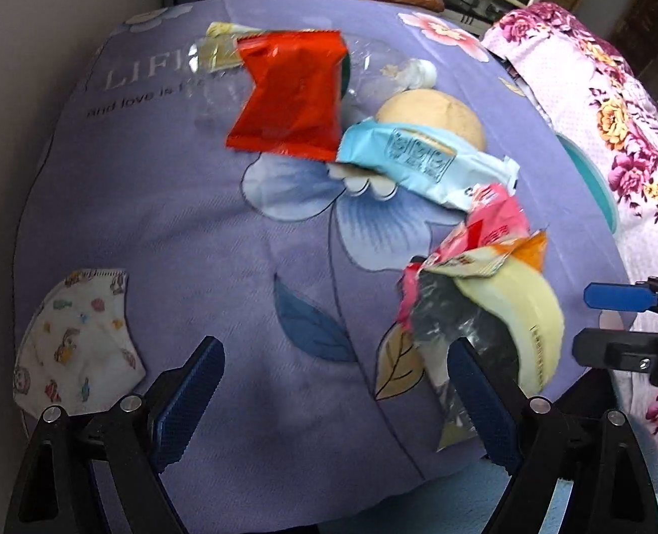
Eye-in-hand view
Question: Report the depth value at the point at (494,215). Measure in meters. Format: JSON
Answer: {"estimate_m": 0.168}

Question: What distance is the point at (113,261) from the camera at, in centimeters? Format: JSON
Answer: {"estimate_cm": 15.8}

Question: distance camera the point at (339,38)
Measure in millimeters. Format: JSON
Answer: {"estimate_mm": 151}

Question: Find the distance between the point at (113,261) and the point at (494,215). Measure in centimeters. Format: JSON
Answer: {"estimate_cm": 23.7}

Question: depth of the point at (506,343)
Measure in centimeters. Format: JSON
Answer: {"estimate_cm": 12.4}

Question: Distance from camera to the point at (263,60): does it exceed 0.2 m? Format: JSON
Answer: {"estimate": false}

